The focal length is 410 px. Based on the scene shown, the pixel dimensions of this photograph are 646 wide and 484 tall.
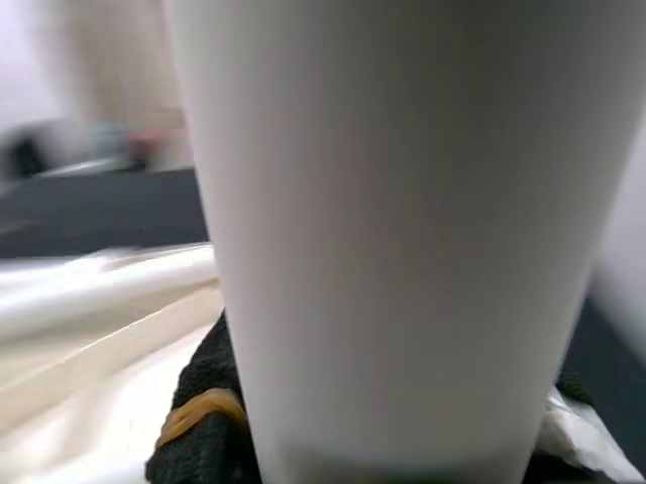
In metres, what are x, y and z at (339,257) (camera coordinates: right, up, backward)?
(0.001, -0.002, -0.045)

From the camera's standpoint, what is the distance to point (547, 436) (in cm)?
6.4

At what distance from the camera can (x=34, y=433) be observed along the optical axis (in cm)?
23.5

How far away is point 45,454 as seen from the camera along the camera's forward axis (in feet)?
0.74

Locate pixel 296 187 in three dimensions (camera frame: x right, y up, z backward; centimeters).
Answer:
(-0.3, 0.6, -4.3)

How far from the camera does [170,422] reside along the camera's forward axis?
0.206 ft

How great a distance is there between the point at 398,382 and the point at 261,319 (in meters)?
0.02

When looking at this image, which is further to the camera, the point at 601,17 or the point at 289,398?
the point at 289,398

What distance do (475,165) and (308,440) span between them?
4.6 centimetres

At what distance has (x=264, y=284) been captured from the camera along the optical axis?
0.05 m

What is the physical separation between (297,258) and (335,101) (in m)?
0.02

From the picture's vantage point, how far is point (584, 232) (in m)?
0.05

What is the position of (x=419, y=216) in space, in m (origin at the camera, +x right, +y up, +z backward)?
(0.010, 0.003, -0.042)

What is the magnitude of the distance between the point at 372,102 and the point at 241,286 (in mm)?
30

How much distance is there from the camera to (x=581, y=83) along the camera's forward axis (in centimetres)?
3.9

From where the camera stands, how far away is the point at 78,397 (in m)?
0.25

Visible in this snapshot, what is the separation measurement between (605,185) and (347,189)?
3.0 cm

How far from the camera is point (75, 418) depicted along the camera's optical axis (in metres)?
0.24
